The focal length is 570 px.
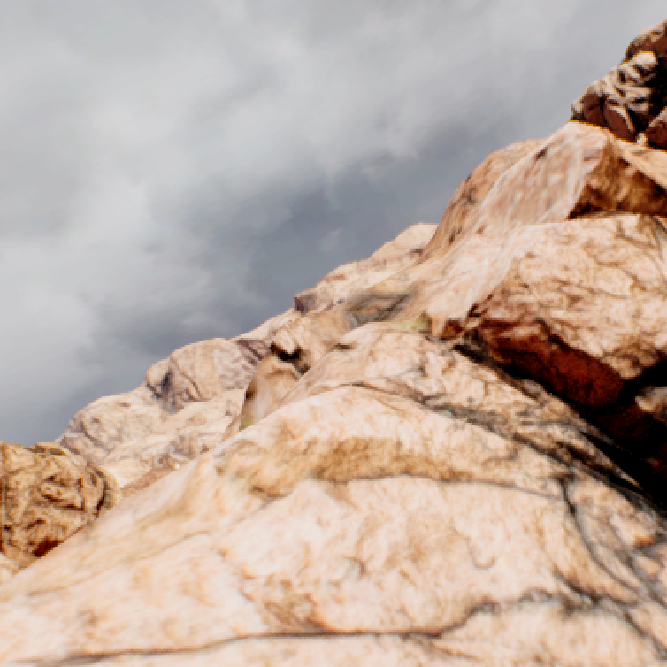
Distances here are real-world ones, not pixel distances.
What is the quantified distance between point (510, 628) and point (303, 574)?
2981mm

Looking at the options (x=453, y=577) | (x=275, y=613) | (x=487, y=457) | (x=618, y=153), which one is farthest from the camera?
(x=618, y=153)

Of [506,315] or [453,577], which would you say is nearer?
[453,577]

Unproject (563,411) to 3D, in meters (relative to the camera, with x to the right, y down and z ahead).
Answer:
(5.33, 1.79, 12.51)

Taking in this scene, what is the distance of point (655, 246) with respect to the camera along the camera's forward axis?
13041 millimetres

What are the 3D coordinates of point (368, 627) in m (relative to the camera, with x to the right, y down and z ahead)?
(0.48, 3.72, 7.03)

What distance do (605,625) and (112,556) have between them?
719cm

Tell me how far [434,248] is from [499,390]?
13148 millimetres

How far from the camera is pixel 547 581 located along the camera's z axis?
27.8 feet

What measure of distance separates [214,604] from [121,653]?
1.26 m

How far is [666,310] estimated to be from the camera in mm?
11830

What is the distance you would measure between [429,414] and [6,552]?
60809 millimetres

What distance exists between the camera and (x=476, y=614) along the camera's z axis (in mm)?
7656

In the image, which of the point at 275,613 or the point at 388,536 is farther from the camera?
the point at 388,536

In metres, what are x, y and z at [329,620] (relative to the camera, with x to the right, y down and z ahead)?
(-0.01, 3.59, 7.01)

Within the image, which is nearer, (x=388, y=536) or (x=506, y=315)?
(x=388, y=536)

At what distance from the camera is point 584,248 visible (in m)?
13.3

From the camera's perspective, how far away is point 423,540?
8.69m

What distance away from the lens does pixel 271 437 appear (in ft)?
32.3

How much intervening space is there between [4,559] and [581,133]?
61793 mm

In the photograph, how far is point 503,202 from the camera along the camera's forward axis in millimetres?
19840

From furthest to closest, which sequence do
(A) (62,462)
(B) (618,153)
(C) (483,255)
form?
(A) (62,462) → (C) (483,255) → (B) (618,153)

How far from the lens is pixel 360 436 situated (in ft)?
33.5
